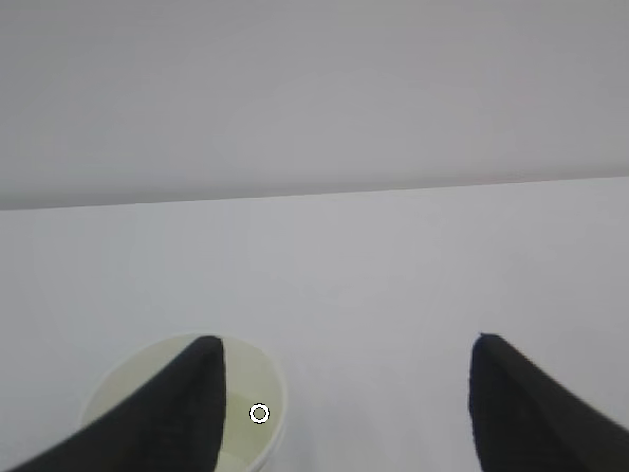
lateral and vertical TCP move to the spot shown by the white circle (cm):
3 to the left; 7 down
